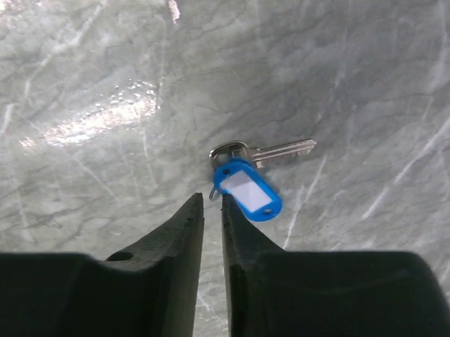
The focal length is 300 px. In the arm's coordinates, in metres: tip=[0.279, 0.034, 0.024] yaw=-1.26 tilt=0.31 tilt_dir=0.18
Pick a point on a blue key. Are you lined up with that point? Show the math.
Blue key: pixel (236, 178)
Spot straight below the gripper: (211, 182)
Gap right in the picture: about 0.014 m
Gap up in the picture: about 0.006 m
Picture right, in the arm's axes = (cos(yaw), sin(yaw)) = (cos(-1.26), sin(-1.26)) = (0.306, -0.952)
Picture up, in the arm's axes = (-sin(yaw), cos(yaw)) = (0.952, 0.306)
Move = gap right * picture right + gap up * picture up = 0.014 * (0.306, -0.952) + 0.006 * (0.952, 0.306) = (0.010, -0.011) m
Goal = tip + move = (0.279, 0.034) + (0.010, -0.011) = (0.289, 0.023) m
Distance to move = sqrt(0.010^2 + (-0.011)^2) = 0.015 m
Lined up (within 0.02 m)? 0.015 < 0.02, so yes
